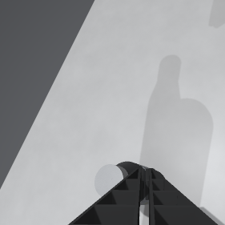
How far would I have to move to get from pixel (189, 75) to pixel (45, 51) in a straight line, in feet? 5.5 ft
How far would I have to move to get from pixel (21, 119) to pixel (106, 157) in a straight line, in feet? 4.8 ft
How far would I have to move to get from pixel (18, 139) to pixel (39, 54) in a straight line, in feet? 2.2 ft
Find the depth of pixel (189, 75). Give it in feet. 1.1 ft
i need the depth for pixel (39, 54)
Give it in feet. 6.0 ft
